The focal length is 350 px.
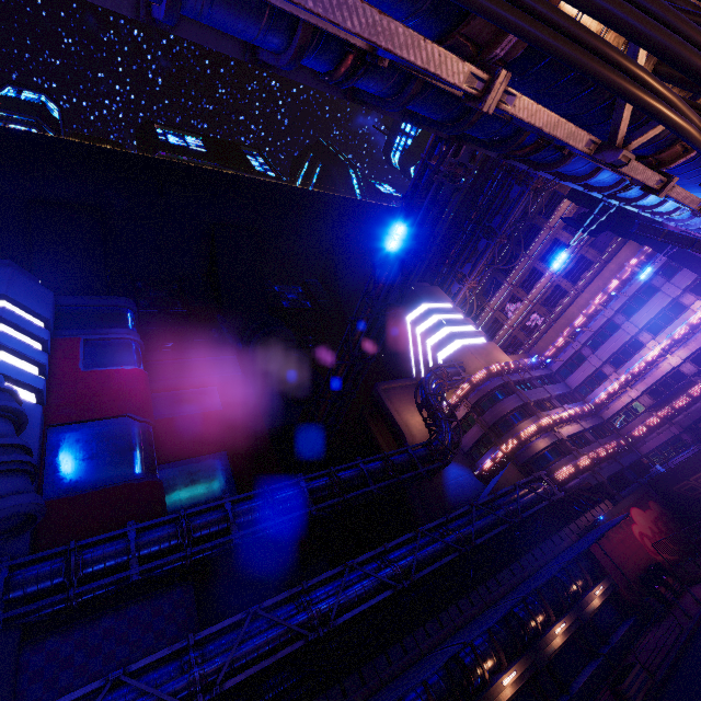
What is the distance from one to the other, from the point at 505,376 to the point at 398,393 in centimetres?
1305

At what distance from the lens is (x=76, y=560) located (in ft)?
56.6

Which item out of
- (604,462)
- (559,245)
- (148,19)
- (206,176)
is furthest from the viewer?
(206,176)

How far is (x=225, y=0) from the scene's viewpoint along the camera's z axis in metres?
4.20

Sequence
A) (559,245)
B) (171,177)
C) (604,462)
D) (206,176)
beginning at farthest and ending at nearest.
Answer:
(206,176) > (171,177) > (559,245) > (604,462)

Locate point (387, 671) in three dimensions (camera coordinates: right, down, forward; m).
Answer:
(1.73, 15.15, 16.52)

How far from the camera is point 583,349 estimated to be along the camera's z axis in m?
42.4

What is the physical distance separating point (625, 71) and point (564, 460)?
37629mm

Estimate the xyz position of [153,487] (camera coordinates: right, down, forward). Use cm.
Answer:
(-1290, 902, 2300)

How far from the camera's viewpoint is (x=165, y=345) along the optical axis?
58.8 metres

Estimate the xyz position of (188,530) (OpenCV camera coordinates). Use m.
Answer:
(-9.18, 10.23, 19.91)

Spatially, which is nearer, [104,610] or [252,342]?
[104,610]

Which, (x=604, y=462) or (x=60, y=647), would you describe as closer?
(x=60, y=647)

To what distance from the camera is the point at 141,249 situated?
2408 inches

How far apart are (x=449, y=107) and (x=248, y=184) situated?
234 feet

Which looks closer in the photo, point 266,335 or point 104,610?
point 104,610

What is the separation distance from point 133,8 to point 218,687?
19323 mm

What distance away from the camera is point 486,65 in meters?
3.43

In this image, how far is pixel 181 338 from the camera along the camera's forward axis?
197 ft

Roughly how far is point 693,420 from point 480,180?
128ft

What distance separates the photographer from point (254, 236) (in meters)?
67.3

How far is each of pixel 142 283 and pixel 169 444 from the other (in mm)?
42507

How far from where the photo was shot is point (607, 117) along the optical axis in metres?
4.92
